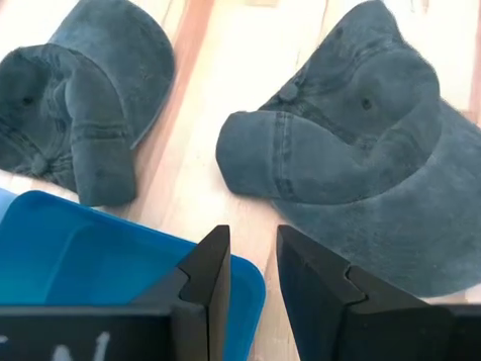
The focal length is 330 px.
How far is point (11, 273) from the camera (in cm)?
23.5
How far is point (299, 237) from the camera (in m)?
0.093
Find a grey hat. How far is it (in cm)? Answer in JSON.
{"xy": [380, 172], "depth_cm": 21.9}
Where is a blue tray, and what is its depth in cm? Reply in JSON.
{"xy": [71, 257], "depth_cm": 27.9}
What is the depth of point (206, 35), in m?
0.354
